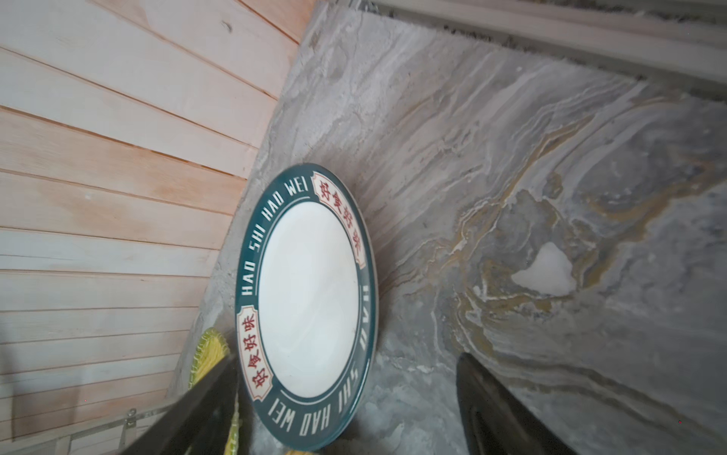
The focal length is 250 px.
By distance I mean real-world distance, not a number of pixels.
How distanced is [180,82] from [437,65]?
0.28 meters

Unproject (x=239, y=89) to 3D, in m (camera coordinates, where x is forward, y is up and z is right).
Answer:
(0.311, 0.154, -0.133)

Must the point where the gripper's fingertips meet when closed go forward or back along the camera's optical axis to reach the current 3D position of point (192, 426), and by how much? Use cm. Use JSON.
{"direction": "back", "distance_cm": 3.5}

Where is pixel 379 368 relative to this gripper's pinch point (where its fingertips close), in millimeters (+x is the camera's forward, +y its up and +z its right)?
(72, -38, 19)

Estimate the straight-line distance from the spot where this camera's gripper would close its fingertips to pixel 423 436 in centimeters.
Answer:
8.4

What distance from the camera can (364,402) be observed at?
17.3 centimetres

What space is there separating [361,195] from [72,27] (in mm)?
299

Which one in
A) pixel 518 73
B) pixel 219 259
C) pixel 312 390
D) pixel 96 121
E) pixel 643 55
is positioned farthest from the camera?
pixel 219 259

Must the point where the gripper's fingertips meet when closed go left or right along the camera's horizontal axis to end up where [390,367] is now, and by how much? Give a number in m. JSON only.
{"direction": "right", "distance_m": 0.026}

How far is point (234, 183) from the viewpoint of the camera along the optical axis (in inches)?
14.99

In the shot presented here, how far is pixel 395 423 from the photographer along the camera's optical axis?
0.503 ft

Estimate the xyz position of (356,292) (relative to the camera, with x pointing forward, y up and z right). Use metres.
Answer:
(0.188, -0.047, 0.006)

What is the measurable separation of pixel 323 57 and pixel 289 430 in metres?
0.32

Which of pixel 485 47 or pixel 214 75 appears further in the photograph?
pixel 214 75

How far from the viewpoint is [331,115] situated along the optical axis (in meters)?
0.25

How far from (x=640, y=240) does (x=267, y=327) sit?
27.8 centimetres

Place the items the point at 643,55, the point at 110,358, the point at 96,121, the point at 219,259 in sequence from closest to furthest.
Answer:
the point at 643,55 < the point at 96,121 < the point at 219,259 < the point at 110,358

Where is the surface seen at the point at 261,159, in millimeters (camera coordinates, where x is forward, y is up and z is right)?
(358, 86, -122)

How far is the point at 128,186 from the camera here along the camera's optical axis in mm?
327

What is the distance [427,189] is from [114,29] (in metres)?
0.32

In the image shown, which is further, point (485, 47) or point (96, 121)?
point (96, 121)

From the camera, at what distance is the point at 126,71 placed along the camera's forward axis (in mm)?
261

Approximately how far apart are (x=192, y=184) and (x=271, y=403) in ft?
0.93

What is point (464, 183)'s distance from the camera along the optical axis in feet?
0.47

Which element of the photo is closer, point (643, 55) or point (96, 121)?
point (643, 55)

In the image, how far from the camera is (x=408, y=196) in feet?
0.55

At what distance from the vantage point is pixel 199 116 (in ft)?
1.02
